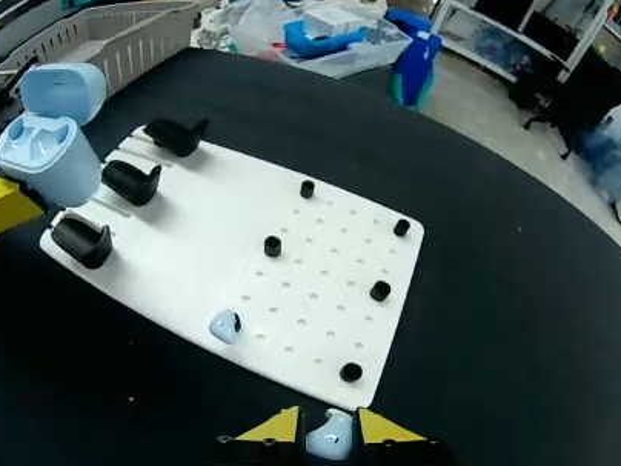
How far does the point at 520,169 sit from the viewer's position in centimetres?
35.6

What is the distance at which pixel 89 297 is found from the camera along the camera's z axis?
202mm

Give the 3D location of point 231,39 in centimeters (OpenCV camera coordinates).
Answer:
(-22.4, -55.1, 77.6)

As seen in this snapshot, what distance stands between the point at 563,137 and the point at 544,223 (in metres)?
2.577

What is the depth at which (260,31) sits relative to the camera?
78.7cm

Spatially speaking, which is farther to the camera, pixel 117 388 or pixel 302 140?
pixel 302 140

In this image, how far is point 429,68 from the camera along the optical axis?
44.09 inches

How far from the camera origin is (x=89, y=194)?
0.104 m

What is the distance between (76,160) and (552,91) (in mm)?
3097

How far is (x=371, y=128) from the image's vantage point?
0.343 m

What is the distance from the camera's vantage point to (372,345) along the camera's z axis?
199 millimetres

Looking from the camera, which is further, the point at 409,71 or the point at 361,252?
the point at 409,71

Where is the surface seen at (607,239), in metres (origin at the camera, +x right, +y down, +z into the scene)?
(0.425, -0.015, 0.323)

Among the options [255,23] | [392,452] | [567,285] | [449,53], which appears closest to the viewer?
[392,452]

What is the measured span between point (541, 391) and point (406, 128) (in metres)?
0.308

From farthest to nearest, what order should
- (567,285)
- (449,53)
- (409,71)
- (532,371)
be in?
(449,53) → (409,71) → (567,285) → (532,371)

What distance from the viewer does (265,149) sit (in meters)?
0.302

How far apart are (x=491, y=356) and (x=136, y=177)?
0.307 meters

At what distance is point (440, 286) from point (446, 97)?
2193 millimetres

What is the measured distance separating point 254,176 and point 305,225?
0.065m

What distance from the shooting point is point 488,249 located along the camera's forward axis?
268mm

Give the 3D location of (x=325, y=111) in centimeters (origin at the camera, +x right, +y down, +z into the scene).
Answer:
(1.5, -13.9, 35.1)

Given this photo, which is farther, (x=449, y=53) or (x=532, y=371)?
(x=449, y=53)
